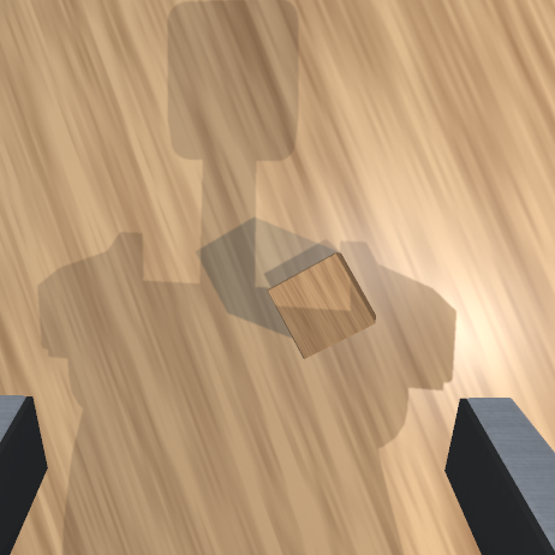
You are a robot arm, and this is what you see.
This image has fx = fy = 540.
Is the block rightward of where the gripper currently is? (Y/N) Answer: Y.
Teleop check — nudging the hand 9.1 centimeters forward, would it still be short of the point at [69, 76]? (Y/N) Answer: Y.
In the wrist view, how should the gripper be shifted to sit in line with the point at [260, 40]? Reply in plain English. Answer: Jog 0.6 centimeters right and 5.3 centimeters up.
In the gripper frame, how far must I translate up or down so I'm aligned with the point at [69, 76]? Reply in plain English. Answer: Go 3.6 centimeters up.
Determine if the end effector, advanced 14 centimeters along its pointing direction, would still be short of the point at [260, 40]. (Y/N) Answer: Y.
